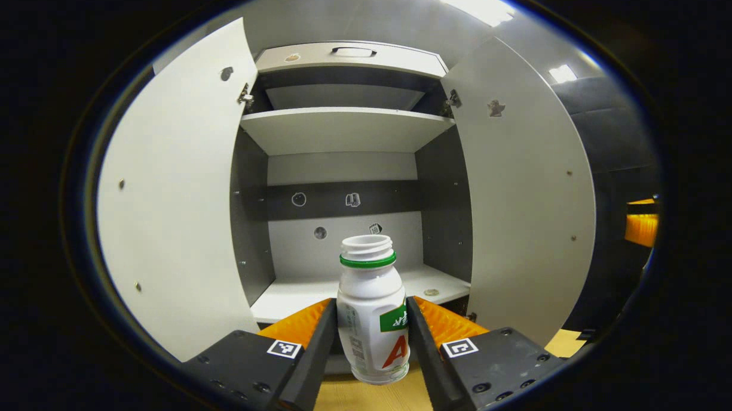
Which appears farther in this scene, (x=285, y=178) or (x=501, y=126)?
(x=285, y=178)

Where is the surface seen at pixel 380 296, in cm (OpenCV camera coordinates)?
(0.9, 6.7, 11.2)

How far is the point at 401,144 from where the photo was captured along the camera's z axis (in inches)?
21.95

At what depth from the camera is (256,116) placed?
310 mm

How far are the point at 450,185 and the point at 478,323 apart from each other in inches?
15.53

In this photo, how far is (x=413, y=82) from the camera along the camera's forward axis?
0.42m

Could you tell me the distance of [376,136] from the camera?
49.2 cm

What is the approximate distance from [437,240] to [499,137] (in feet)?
1.22

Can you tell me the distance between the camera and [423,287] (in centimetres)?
41.3

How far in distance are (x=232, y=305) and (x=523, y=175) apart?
20.51 inches

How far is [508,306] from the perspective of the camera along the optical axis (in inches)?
8.99

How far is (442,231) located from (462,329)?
45.4cm

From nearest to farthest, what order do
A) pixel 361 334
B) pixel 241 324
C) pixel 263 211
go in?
pixel 361 334
pixel 241 324
pixel 263 211

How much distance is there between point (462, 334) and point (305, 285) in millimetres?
492

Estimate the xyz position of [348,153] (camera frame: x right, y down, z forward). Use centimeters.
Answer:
(-6.0, -19.4, 60.7)

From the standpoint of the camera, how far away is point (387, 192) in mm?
623

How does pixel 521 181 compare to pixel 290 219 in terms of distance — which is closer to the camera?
pixel 521 181

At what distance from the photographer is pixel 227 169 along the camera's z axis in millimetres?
264

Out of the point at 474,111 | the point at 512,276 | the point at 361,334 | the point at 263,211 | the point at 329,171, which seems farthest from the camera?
the point at 329,171

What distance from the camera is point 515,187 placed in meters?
0.24

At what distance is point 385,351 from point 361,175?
55.7 cm

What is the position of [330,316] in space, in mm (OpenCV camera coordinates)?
(-26, 91, 115)

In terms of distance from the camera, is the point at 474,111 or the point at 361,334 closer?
the point at 361,334
